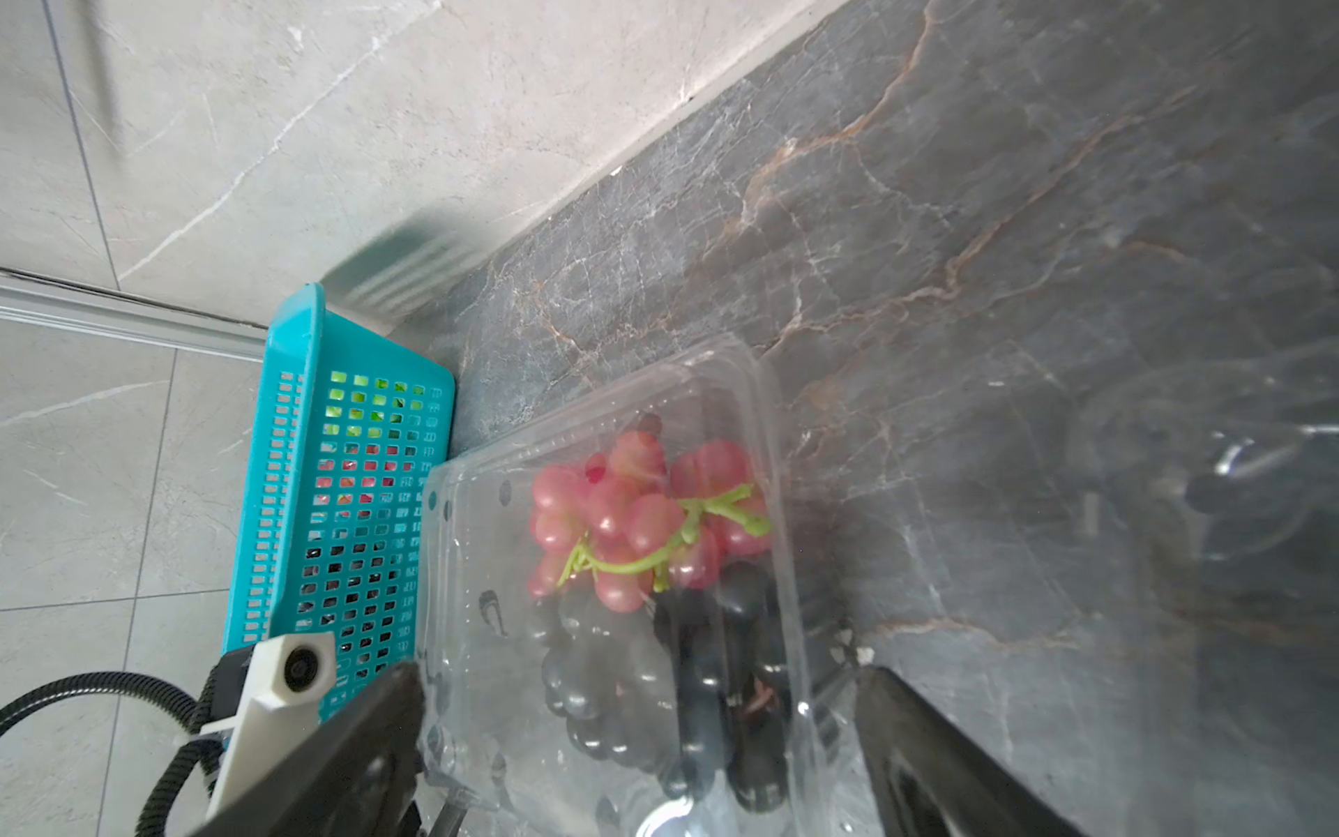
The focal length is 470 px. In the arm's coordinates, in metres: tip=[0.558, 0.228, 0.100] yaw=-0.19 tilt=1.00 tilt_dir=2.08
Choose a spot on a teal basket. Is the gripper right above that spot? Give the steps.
Teal basket: pixel (356, 402)
Where the gripper would land: (827, 633)
Gap right in the picture ≈ -0.272 m
Gap up in the picture ≈ 0.108 m
Picture right, in the arm's axes = (cos(yaw), sin(yaw)) = (cos(-0.19), sin(-0.19)) = (0.982, -0.189)
Picture up, in the arm's axes = (-sin(yaw), cos(yaw)) = (0.189, 0.982)
Move = gap right × picture right + gap up × picture up = -0.272 × (0.982, -0.189) + 0.108 × (0.189, 0.982) = (-0.247, 0.157) m
New position = tip + move = (0.558, 0.228) + (-0.247, 0.157) = (0.311, 0.385) m
Length of the move = √((-0.247)² + 0.157²) = 0.293 m
Lined up (within 0.02 m)? 0.293 ≥ 0.02, so no
